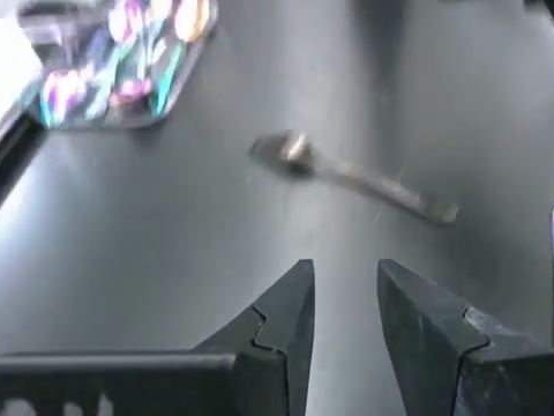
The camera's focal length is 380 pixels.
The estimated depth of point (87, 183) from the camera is 337 mm.
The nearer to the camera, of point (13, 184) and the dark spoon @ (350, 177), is the dark spoon @ (350, 177).
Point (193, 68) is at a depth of 416 mm.
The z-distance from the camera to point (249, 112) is 354 mm.
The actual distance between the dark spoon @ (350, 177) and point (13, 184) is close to 299 mm.
